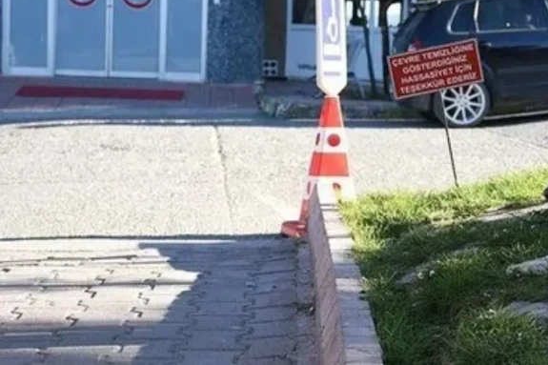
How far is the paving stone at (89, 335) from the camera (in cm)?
650.0
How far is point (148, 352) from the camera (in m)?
6.250
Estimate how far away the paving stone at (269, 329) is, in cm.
680.5
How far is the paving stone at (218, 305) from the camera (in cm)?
727.0
